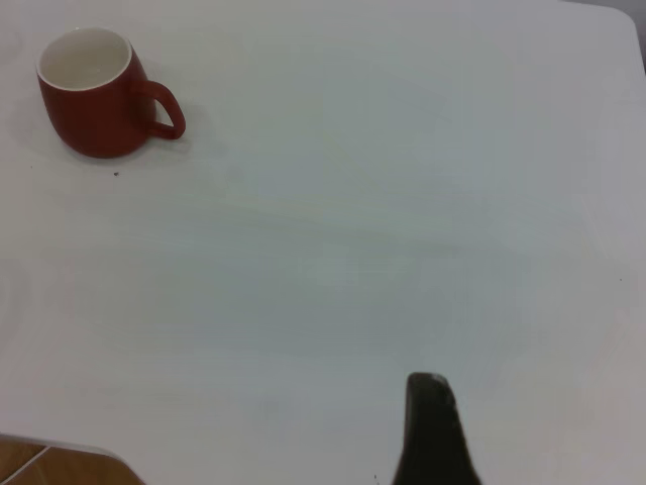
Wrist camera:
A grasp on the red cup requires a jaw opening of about 9.0 centimeters.
